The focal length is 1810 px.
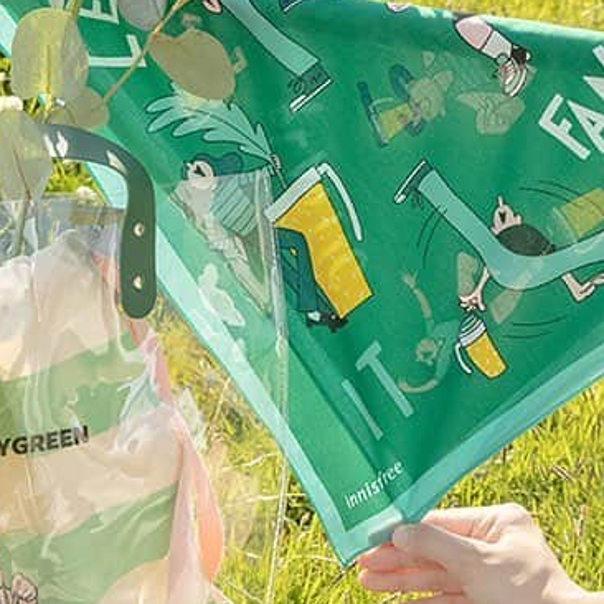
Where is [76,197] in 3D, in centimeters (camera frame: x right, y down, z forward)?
(-27, -12, 214)

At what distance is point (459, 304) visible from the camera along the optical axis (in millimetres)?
2181

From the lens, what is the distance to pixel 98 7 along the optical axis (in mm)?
2230

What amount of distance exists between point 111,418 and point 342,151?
0.43 metres

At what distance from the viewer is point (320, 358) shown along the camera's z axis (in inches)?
89.6

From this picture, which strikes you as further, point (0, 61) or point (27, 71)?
point (0, 61)

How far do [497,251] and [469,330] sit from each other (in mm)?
106

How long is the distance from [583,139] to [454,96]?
0.16 metres

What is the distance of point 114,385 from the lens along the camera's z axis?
6.83ft

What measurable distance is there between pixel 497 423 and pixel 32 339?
0.57 metres

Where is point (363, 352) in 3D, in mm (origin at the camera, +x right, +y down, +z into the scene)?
(77, 62, 2256)

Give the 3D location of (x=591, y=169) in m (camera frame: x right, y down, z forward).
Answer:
(0.33, -0.15, 2.07)

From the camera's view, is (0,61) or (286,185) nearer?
(286,185)

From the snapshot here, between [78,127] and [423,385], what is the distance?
0.53 metres

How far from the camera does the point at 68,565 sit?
2.11 metres

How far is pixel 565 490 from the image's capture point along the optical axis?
10.2 feet

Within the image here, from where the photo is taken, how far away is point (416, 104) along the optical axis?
2.14 meters

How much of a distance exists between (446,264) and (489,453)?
0.23 meters

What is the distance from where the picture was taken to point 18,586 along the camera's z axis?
2111 mm

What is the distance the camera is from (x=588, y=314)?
2109 mm
